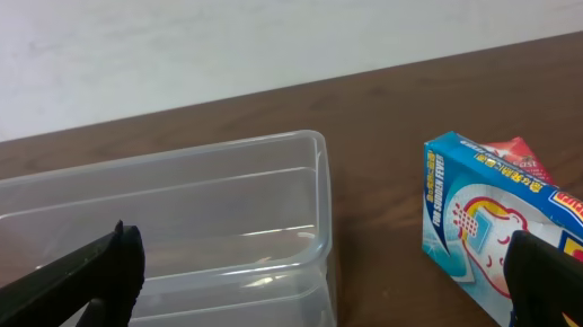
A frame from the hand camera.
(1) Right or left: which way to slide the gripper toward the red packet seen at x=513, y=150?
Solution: Right.
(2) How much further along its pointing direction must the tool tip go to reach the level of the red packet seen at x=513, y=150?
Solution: About 22.0 cm along the axis.
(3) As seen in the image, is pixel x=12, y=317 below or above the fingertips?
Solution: Pixel x=12, y=317 appears below the fingertips in the image.
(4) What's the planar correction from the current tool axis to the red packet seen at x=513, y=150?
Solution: Go 17.1 cm to the right and 8.7 cm down.
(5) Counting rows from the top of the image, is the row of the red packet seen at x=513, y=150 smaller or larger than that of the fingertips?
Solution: The row number is smaller for the red packet seen at x=513, y=150.
